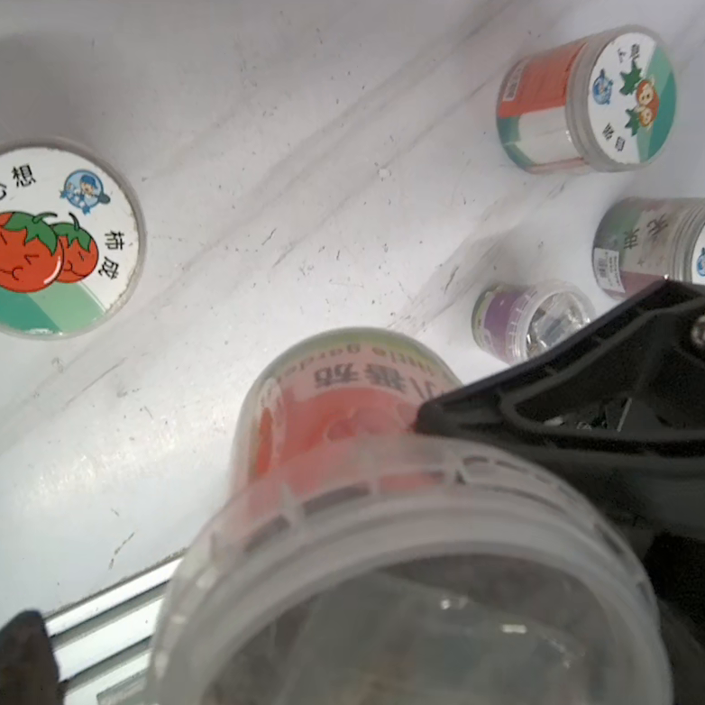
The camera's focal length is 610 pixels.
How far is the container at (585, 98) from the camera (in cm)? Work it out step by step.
Actual span ≈ 7.9 cm
Edges: (568, 44), (607, 170)
Span in pixels = sqrt((607 - 568)^2 + (170 - 44)^2) = 132 px
Distance = focal length * actual span / span in pixels = 610 * 7.9 / 132 = 36.5 cm
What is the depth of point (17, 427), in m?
0.347
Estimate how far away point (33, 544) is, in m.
0.362
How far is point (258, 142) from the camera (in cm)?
37.6
